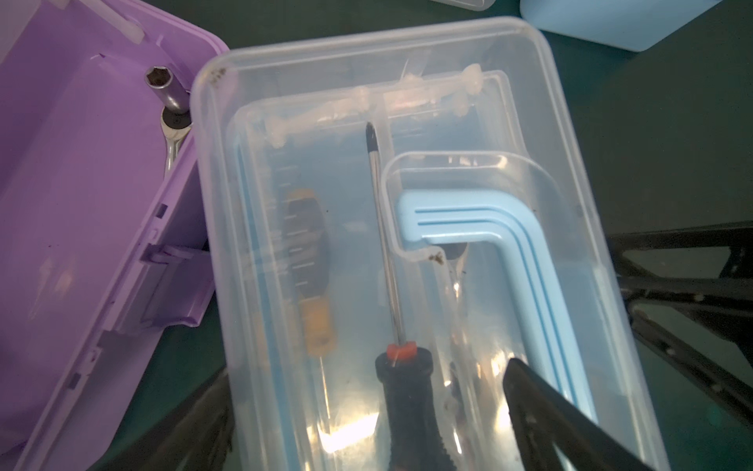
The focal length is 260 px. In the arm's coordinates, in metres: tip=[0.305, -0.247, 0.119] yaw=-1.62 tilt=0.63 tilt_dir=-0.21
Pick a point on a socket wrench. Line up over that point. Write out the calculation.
Socket wrench: at (171, 106)
Where the gripper would land: (358, 323)
Offset right in the image ≈ -0.132 m
Offset up in the image ≈ 0.144 m
Image right, in the arm's axes = (cos(yaw), sin(yaw)) = (cos(-1.62), sin(-1.62)) = (-0.049, -0.999)
Image up, in the arm's axes = (-sin(yaw), cos(yaw)) = (0.999, -0.049)
Move = offset right · image right + offset up · image up = -0.132 · (-0.049, -0.999) + 0.144 · (0.999, -0.049) = (0.150, 0.125) m
Goal = tip + move = (0.305, -0.247) + (0.150, 0.125) = (0.455, -0.122) m
Length of the move = √(0.150² + 0.125²) = 0.195 m
Lined up to begin with (within 0.02 m)? 0.195 ≥ 0.02, so no
